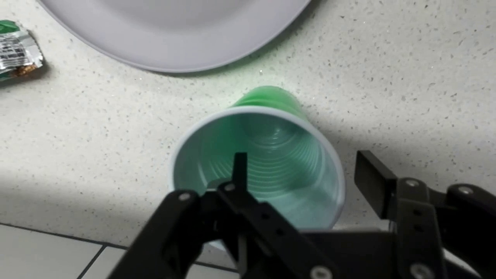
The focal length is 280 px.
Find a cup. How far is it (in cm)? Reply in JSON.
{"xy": [262, 128], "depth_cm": 25.1}
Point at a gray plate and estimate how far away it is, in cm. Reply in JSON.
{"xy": [173, 36], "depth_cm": 23.2}
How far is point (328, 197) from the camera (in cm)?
15.9
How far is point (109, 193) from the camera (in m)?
0.313
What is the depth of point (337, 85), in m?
0.237
